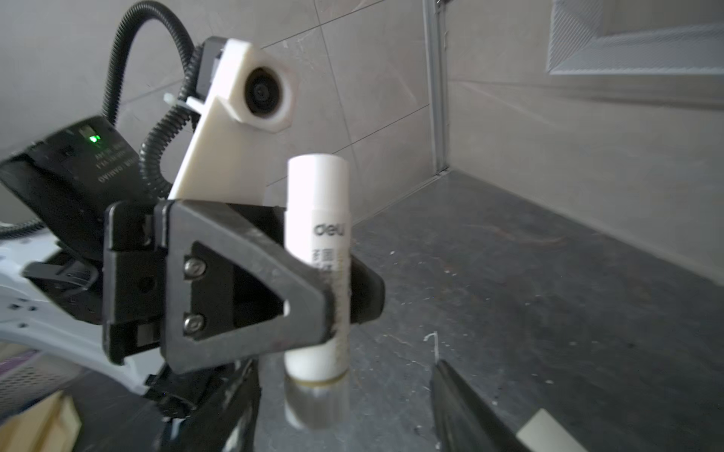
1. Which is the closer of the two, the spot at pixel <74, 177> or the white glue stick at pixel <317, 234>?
white glue stick at pixel <317, 234>
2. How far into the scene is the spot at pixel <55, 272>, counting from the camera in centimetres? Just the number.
19.1
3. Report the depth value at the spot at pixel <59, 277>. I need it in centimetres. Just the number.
19.0
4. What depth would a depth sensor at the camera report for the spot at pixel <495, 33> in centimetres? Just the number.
52.2
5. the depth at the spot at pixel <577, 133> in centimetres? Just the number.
47.1
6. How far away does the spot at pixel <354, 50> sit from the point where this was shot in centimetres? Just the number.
59.7
